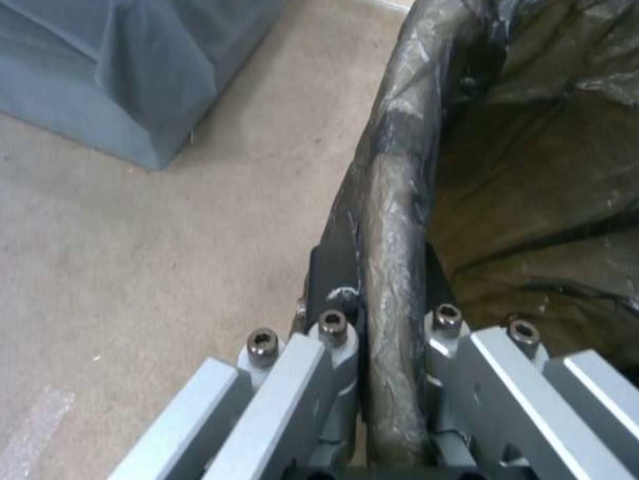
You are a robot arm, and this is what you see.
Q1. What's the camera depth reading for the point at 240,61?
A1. 84.3 cm

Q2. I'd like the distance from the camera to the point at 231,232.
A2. 63.3 cm

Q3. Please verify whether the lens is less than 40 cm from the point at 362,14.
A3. no

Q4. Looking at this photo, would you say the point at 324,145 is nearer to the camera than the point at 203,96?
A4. no

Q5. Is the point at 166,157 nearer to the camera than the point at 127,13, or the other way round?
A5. the point at 127,13

